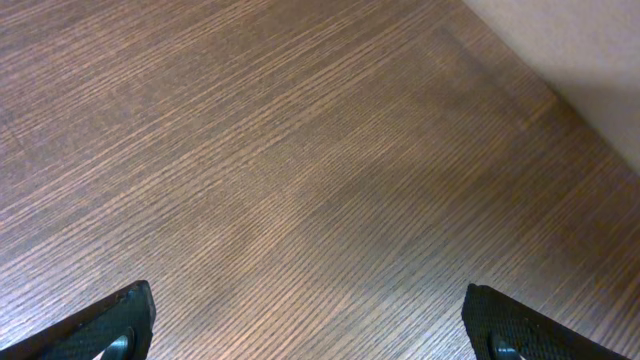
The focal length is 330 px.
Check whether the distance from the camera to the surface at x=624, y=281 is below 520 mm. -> Yes.
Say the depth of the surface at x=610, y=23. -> 205 mm.
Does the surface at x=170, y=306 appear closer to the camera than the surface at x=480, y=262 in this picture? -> Yes.
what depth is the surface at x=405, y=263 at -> 202 mm.
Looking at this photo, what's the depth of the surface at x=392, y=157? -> 221 mm.
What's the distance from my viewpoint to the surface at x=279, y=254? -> 194 mm.
